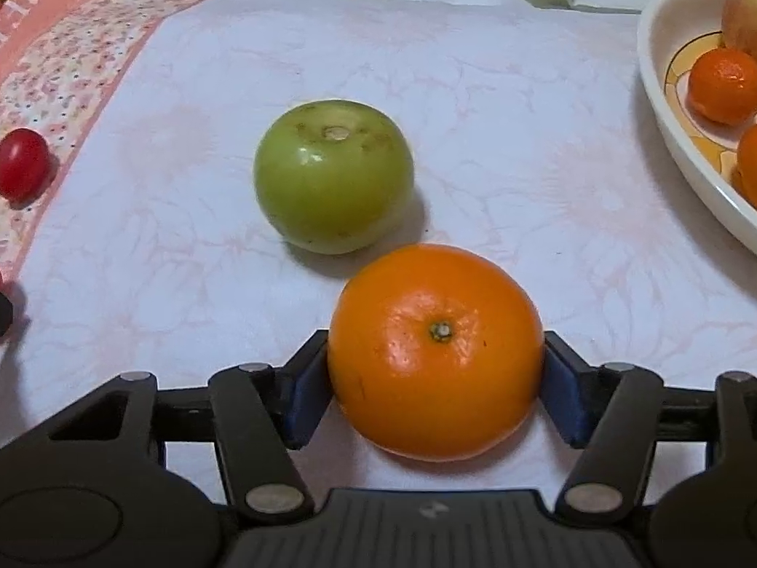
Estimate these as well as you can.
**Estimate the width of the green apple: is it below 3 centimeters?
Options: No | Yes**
No

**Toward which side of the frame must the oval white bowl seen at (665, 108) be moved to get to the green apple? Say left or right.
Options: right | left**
left

